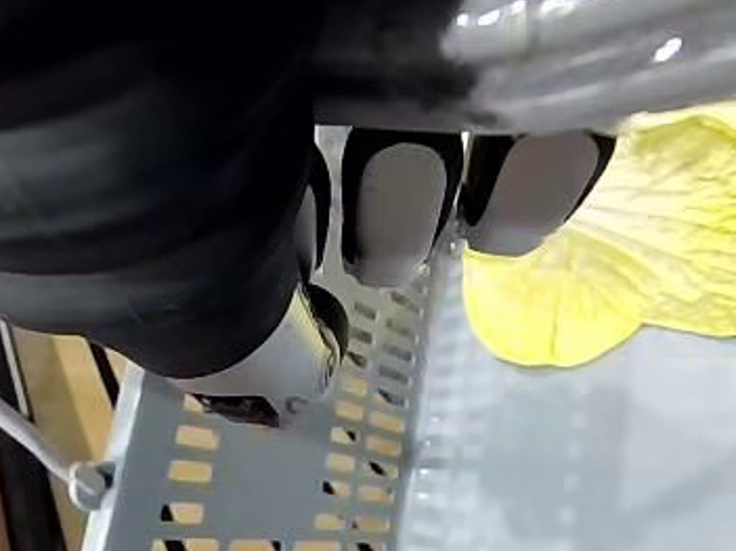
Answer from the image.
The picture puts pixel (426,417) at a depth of 0.342 metres.
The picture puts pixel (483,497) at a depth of 0.316 metres.
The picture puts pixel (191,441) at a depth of 0.229 metres.
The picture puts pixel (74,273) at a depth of 0.066 metres.
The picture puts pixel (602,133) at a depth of 0.096 metres.
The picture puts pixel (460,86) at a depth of 0.073 metres.
